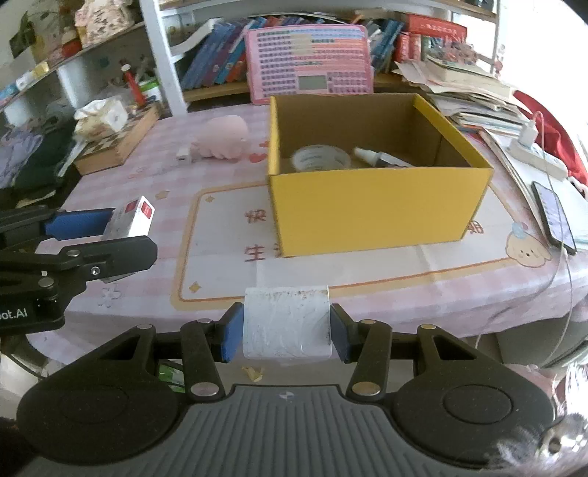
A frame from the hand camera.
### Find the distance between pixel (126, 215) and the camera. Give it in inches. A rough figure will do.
6 in

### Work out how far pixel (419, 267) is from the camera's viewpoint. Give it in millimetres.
292 mm

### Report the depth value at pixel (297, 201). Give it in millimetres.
254 mm

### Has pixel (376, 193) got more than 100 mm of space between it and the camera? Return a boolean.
true

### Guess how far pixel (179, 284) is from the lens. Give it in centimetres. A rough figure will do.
31 cm

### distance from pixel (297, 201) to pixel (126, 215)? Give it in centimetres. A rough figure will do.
15 cm

